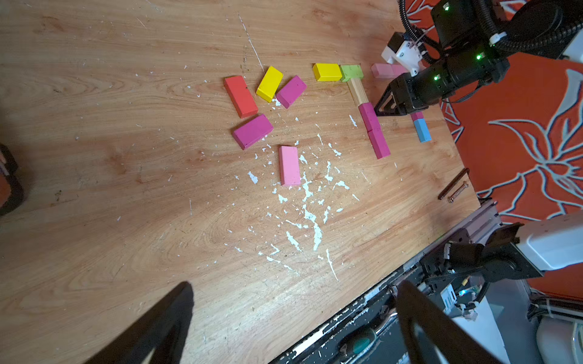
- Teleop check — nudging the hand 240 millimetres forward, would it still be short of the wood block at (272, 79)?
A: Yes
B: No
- A
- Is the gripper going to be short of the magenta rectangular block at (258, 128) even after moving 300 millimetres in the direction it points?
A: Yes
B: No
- B
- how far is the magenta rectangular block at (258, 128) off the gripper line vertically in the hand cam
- 6 millimetres up
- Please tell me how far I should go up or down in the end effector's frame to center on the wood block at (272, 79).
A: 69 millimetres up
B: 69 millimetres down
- A
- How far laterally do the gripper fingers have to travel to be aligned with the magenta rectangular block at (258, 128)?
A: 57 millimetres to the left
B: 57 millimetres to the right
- A
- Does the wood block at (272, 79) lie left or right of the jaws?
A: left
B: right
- A
